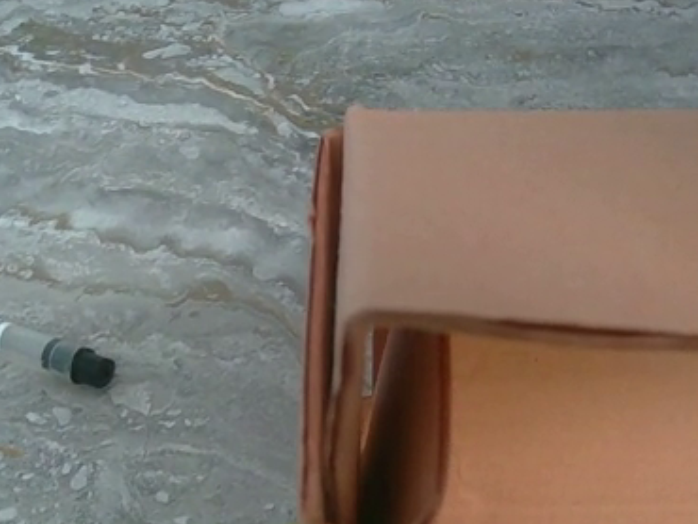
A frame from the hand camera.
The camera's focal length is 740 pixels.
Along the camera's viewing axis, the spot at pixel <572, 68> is 25.1 cm out.
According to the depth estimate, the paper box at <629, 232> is 5.3 cm from the camera.
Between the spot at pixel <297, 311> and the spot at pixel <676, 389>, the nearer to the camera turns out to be the spot at pixel <676, 389>.
